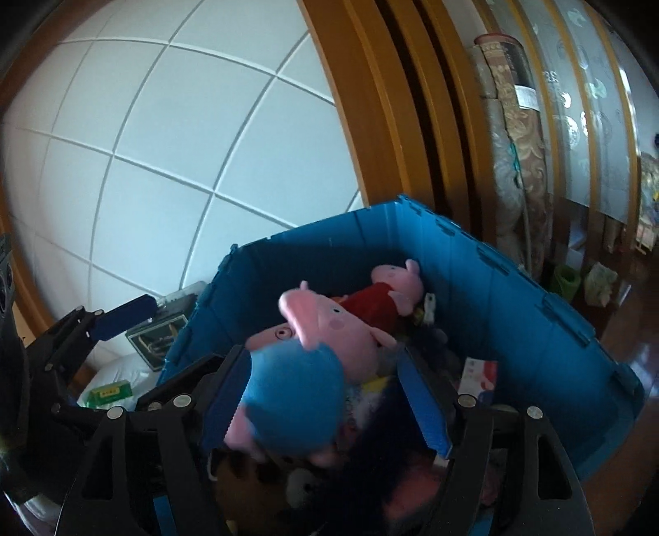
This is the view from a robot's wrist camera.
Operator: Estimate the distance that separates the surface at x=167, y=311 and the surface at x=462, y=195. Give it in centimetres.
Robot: 98.8
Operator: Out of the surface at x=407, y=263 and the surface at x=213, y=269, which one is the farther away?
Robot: surface at x=213, y=269
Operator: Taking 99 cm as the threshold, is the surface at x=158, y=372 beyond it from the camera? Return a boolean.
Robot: false
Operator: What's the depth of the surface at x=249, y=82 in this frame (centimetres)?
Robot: 55.8
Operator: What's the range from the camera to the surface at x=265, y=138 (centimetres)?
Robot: 65.0
